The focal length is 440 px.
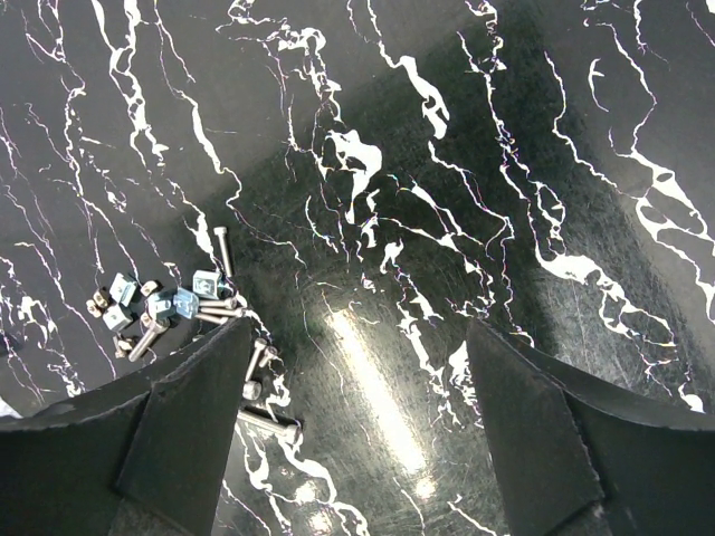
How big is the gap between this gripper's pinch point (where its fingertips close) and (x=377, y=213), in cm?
13.5

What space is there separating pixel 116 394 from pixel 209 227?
9.33 inches

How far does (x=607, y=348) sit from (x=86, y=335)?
38.1cm

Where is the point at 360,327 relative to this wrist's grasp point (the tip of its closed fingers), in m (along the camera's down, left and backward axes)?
(0.017, -0.001, -0.137)

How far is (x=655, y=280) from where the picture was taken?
0.767ft

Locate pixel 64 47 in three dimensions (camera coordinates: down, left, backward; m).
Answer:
(-0.167, 0.220, -0.320)

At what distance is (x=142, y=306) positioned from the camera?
1.097 feet

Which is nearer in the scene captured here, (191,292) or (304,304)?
(304,304)

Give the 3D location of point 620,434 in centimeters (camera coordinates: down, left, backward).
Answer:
(2.3, -3.6, -6.1)

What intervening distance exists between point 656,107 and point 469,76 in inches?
3.81

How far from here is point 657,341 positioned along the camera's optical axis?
238 millimetres

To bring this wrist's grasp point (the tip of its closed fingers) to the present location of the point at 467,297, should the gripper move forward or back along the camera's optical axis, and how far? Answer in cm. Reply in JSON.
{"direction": "forward", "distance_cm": 11.4}

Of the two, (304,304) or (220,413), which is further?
(304,304)

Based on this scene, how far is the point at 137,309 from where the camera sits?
0.34 meters

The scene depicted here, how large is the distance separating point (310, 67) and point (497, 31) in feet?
0.37

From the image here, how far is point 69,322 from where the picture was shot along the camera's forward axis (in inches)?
14.12

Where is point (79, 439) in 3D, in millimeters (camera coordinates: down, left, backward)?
(23, 39, -60)

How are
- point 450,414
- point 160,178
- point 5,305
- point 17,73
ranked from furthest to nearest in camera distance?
point 5,305 → point 17,73 → point 160,178 → point 450,414

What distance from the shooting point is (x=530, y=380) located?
3.68 inches

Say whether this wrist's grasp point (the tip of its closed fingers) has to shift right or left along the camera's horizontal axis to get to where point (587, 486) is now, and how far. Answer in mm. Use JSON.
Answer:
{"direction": "right", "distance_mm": 38}

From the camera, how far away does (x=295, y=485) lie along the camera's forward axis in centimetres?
32.0

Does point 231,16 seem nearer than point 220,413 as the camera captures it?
No

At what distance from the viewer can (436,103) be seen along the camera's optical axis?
0.826ft

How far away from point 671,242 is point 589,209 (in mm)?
45

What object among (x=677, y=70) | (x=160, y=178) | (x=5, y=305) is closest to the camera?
(x=677, y=70)

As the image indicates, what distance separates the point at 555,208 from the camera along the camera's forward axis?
242 mm

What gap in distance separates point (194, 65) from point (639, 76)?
0.27m
